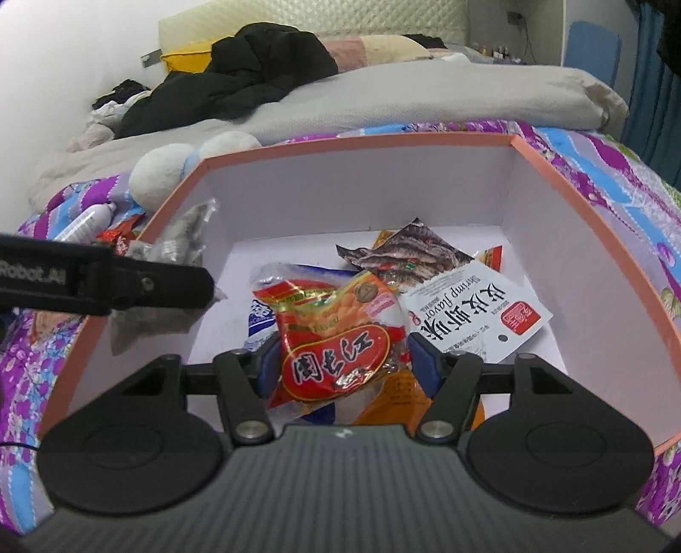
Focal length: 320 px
Question: Now find how far the point at (359, 254) is from the point at (565, 433). Give it in cm.
Answer: 26.6

Question: Looking at this photo, is the point at (565, 433) or the point at (359, 254) farther from where the picture was taken?
Answer: point at (359, 254)

Question: Of the point at (470, 202) and the point at (244, 521), which has the smaller depth?
Answer: point at (244, 521)

Question: I need the actual distance from the point at (96, 339) to the point at (404, 45), not the on-screen one. Give it in cm.
Answer: 114.6

Question: When you look at this photo, can you tell me which of the two, the point at (404, 45) or the point at (96, 339), is positioned farther away from the camera that took it?
Answer: point at (404, 45)

Question: How far into the scene is the point at (366, 115), counting from the camera, in cm?
Answer: 49.2

Question: I'd like to know the distance between the point at (366, 115) and the point at (470, 202). Give it in cm.
Answer: 27.0

